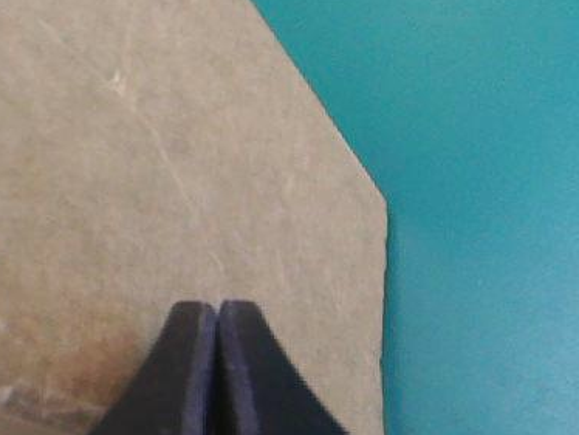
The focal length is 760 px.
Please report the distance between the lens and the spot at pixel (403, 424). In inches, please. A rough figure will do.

10 in

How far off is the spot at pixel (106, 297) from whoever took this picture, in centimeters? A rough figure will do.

12 cm

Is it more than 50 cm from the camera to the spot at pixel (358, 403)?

no

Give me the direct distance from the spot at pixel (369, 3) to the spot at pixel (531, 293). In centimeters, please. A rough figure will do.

12 cm

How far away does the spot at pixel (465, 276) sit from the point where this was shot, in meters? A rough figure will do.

0.25 m

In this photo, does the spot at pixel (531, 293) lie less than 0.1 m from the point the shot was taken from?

no

